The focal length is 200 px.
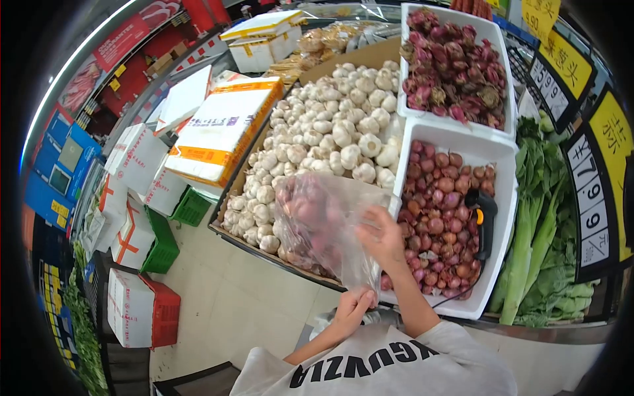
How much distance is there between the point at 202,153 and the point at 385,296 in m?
0.787

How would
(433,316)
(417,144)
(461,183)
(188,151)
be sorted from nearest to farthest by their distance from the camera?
(433,316)
(461,183)
(417,144)
(188,151)

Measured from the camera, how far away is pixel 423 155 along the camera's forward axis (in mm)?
493

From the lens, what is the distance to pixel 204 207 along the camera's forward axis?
167.4 centimetres

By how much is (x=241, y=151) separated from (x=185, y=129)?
0.429 metres

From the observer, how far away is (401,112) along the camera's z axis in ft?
1.320

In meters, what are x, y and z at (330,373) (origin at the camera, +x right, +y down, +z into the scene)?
(0.000, 0.234, 0.202)

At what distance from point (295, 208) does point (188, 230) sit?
1.879 meters

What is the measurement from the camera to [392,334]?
0.938 feet

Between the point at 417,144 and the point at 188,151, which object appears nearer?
the point at 417,144

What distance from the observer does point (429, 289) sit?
0.418m

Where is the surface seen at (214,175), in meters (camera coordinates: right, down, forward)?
(-0.395, -0.087, 0.612)

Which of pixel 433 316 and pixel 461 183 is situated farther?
pixel 461 183

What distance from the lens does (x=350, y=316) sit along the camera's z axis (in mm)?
288

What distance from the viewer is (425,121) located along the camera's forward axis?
378 mm

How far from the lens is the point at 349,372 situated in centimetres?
20.0

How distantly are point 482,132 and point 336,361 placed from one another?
0.511 meters

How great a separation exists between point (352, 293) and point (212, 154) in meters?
0.680

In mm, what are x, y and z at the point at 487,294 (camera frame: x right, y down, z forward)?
(345, 206, 312)

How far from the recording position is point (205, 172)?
0.615m

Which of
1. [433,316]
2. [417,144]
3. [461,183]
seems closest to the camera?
[433,316]

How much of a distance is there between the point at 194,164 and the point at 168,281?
1.864 meters

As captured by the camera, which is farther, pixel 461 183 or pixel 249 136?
pixel 249 136
